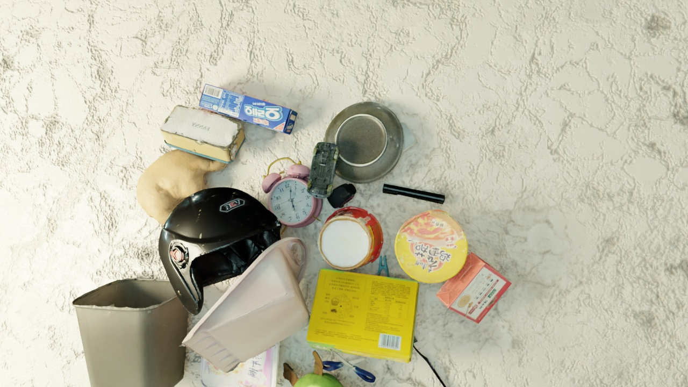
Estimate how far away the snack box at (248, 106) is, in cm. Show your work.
Opposite edges: (201, 95), (294, 123)
Real span ≈ 21.4 cm
Apparent span = √((294 - 201)² + (123 - 95)²) = 97 px
Focal length ≈ 490 px
Distance from the camera = focal length · real span / apparent span = 490 · 21.4 / 97 = 108.1 cm
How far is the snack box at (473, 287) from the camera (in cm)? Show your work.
Opposite edges: (490, 265), (453, 311)
Real span ≈ 11.9 cm
Apparent span = √((490 - 453)² + (311 - 265)²) = 59 px
Distance from the camera = focal length · real span / apparent span = 490 · 11.9 / 59 = 98.8 cm
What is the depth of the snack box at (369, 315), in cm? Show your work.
Opposite edges: (311, 309), (414, 324)
Real span ≈ 21.3 cm
Apparent span = √((414 - 311)² + (324 - 309)²) = 104 px
Distance from the camera = focal length · real span / apparent span = 490 · 21.3 / 104 = 100.4 cm
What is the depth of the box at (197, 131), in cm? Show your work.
Opposite edges: (164, 121), (242, 144)
Real span ≈ 17.7 cm
Apparent span = √((242 - 164)² + (144 - 121)²) = 81 px
Distance from the camera = focal length · real span / apparent span = 490 · 17.7 / 81 = 107.1 cm
